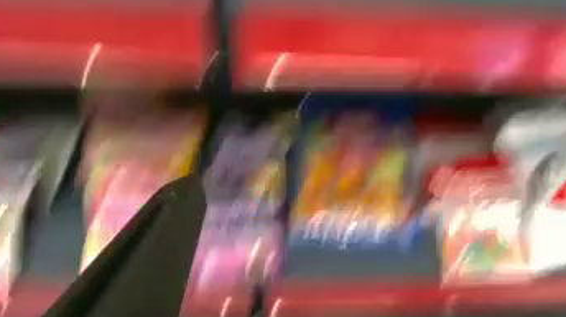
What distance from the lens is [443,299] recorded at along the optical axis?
2.194 ft

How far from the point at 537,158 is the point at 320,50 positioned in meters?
0.50

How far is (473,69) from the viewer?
33.6 centimetres

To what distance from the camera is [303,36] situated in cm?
32.9

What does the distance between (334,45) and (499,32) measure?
4.00 inches

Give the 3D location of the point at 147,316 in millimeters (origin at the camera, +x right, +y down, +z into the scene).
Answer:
(-24, 28, 98)

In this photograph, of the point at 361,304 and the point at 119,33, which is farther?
the point at 361,304

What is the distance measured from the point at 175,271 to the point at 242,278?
1.803 feet

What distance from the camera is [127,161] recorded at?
72.8 centimetres

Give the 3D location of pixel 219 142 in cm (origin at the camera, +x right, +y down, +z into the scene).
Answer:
(-8.2, -2.0, 76.0)

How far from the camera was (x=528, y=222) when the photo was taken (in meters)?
0.68

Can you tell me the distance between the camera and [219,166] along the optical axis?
2.422ft

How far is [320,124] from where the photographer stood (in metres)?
0.75

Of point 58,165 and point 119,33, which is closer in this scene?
point 119,33

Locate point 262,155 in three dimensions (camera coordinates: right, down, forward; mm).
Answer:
(-25, -3, 742)

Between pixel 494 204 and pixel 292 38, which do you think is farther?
pixel 494 204

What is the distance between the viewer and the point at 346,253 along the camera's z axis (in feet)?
2.21

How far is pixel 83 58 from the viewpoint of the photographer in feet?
1.12

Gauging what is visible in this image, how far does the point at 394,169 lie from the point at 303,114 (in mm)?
148

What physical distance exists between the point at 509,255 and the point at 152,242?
654 millimetres

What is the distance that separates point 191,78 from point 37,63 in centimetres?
8.6
